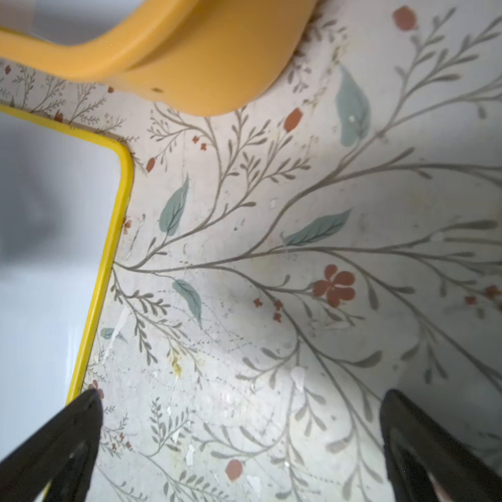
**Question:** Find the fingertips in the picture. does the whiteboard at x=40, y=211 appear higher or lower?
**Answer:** higher

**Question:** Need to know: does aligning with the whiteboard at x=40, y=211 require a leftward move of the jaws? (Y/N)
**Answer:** Y

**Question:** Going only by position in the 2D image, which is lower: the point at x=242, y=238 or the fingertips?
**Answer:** the fingertips

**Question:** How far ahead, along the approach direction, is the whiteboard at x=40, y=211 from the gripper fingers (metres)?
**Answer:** 0.139 m

